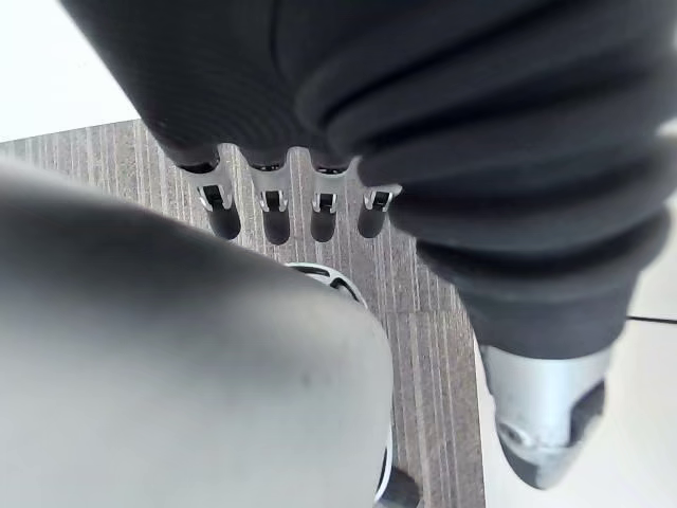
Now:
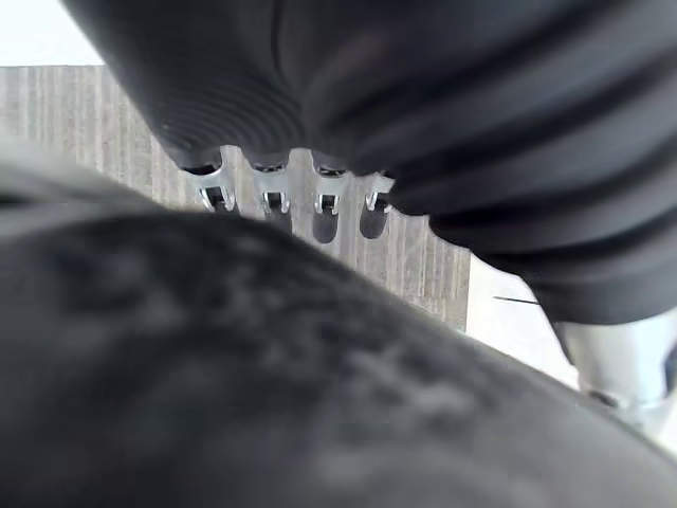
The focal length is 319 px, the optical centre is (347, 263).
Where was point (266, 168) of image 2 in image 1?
on the gripper
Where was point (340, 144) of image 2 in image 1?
on the gripper
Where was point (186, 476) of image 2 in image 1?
out of view
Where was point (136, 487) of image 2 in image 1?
out of view
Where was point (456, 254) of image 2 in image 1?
hidden
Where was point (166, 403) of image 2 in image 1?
out of view
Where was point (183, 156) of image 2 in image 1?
on the gripper
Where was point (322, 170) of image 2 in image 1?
on the gripper
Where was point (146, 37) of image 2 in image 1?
on the gripper
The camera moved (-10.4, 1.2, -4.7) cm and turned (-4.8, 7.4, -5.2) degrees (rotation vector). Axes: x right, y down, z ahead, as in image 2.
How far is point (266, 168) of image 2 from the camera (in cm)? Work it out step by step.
In image 1: it moves with the camera, so can't triangulate
Depth ≈ 12.6 cm
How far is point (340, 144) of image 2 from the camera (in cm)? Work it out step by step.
In image 1: it moves with the camera, so can't triangulate
Depth ≈ 7.7 cm
